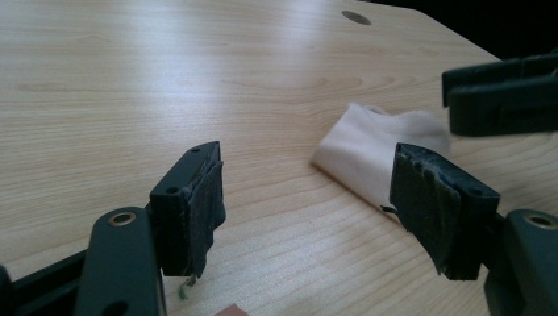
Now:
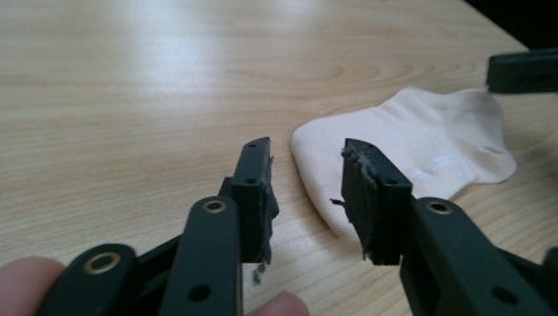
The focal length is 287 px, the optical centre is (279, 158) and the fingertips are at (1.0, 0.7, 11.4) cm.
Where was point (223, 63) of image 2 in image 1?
[215, 74]
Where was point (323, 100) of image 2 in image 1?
[308, 104]
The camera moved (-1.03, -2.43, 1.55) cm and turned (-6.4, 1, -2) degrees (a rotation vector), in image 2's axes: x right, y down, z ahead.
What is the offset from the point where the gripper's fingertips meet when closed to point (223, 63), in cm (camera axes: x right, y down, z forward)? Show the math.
Match in image 1: (215, 74)
Lens distortion: small
Corrected for the turn = (215, 74) rotated by (6.4, -1, 2) degrees = (211, 35)
Parallax in y = 35 − 63 = -28 px
Pixels from centre = 35 − 158 = -123 px
Depth = (focal length × move down − pixels from centre × move ahead) / parallax = (287 × (-2.43) − (-123) × 1.55) / (-28) = (-697.41 − (-190.65)) / (-28) = -506.76 / (-28) = 18.1 cm
Right of the camera = (x − centre x) × depth / focal length = (223 − 279) × 18.1 / 287 = -3.5 cm
Down from the camera = (y − centre y) × depth / focal length = (63 − 158) × 18.1 / 287 = -6.0 cm
Offset = (right, down, depth) − fingertips = (-3.5, -6.0, 18.1) − (1.0, 0.7, 11.4) = (-4.5, -6.7, 6.7) cm
Between the fingers? no
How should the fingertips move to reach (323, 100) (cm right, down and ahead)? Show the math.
Match in image 1: (308, 104)
Lens distortion: small
Corrected for the turn = (308, 104) rotated by (6.4, -1, 2) degrees = (306, 71)
Parallax in y = 71 − 100 = -29 px
Pixels from centre = 71 − 158 = -87 px
Depth = (focal length × move down − pixels from centre × move ahead) / parallax = (287 × (-2.43) − (-87) × 1.55) / (-29) = (-697.41 − (-134.85)) / (-29) = -562.56 / (-29) = 19.4 cm
Right of the camera = (x − centre x) × depth / focal length = (323 − 279) × 19.4 / 287 = 3.0 cm
Down from the camera = (y − centre y) × depth / focal length = (100 − 158) × 19.4 / 287 = -3.9 cm
Offset = (right, down, depth) − fingertips = (3.0, -3.9, 19.4) − (1.0, 0.7, 11.4) = (2.0, -4.6, 8.0) cm
Between the fingers? no
